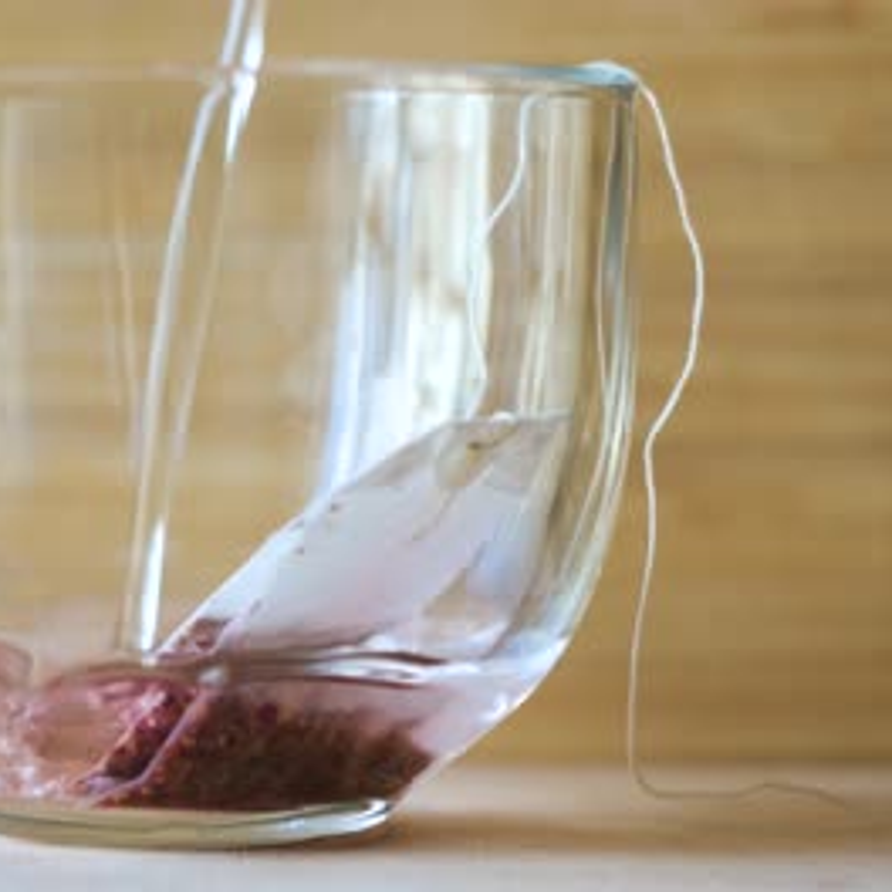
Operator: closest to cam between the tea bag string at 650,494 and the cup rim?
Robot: The cup rim.
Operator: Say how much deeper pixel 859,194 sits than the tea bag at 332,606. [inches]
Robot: 3.8 inches.
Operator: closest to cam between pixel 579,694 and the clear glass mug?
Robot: The clear glass mug.
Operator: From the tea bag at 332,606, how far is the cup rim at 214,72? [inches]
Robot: 2.4 inches.
